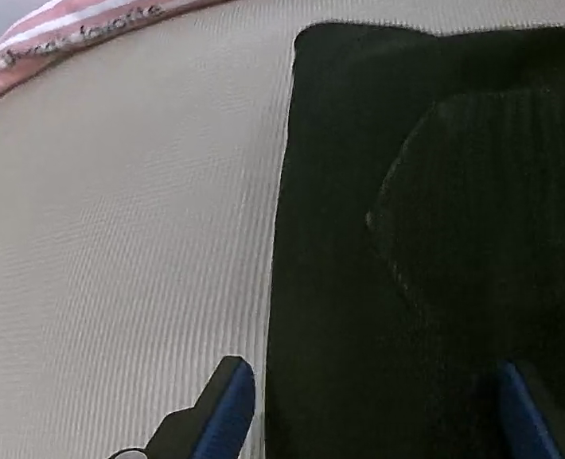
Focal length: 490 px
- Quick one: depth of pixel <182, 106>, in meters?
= 0.269
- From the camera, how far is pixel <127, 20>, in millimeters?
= 343
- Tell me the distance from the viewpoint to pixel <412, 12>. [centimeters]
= 26.0
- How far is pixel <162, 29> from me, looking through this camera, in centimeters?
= 33.5
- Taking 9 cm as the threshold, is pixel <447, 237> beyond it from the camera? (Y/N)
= Y
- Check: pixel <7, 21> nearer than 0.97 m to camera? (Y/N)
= Y
